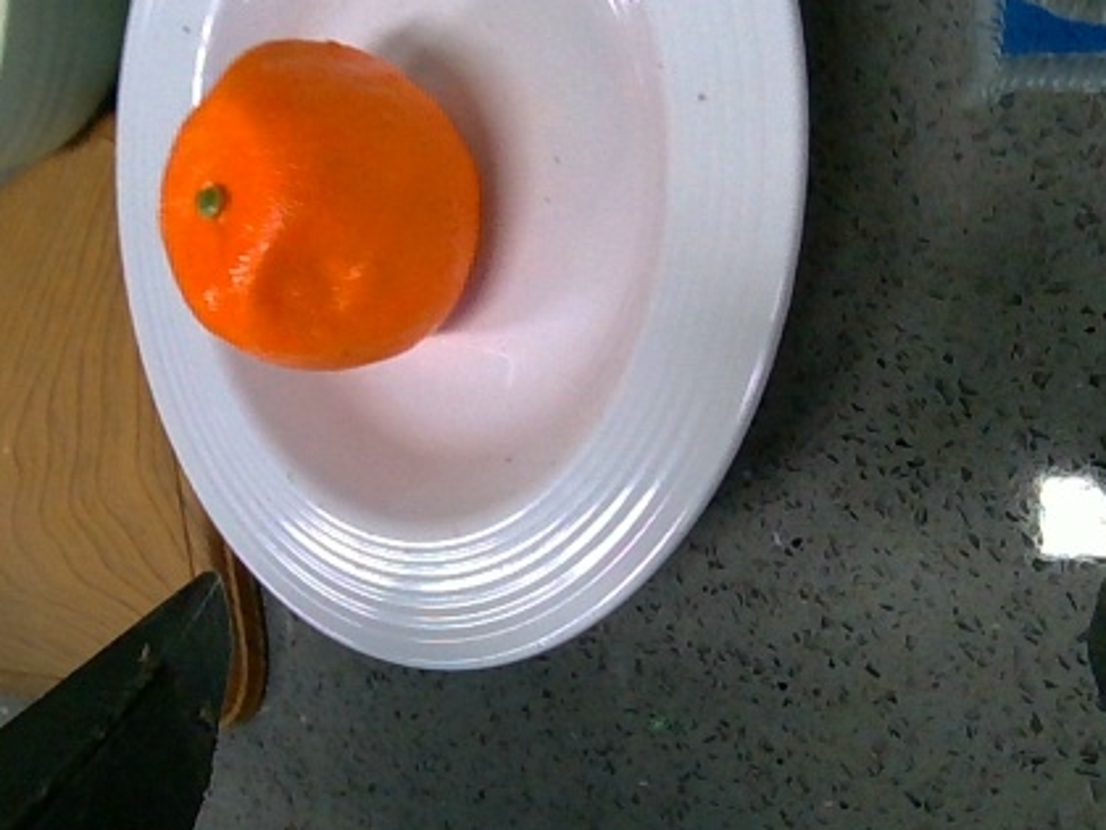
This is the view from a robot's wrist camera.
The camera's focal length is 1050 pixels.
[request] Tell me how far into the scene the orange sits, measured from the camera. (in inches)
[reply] 8.5
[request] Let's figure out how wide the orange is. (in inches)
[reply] 2.8
